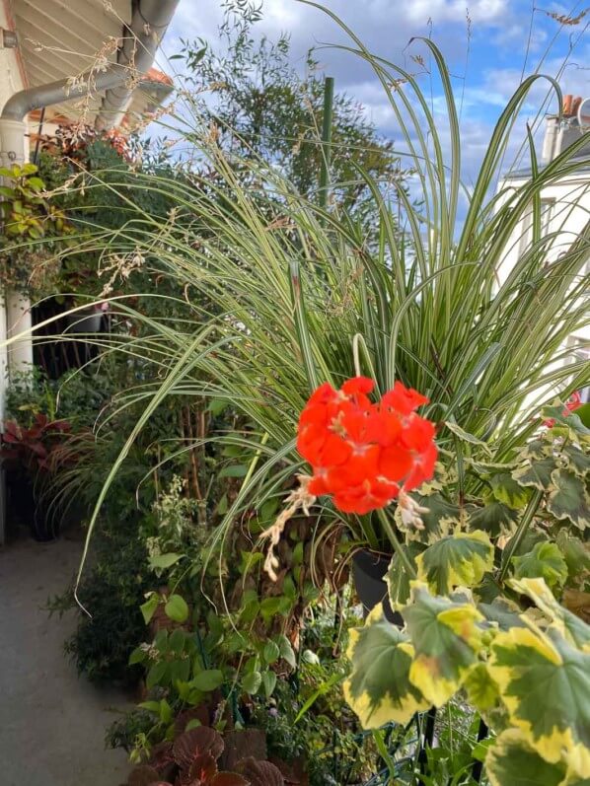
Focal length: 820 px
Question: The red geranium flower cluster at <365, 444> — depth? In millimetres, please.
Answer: 511 mm

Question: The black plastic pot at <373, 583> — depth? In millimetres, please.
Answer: 916 mm

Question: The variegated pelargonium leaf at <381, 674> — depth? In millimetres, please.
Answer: 567 mm

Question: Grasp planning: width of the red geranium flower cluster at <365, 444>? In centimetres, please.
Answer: 8.7 cm

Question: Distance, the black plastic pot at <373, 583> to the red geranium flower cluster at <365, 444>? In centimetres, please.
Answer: 44.5 cm

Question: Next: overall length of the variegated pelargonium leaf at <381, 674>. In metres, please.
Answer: 0.080 m

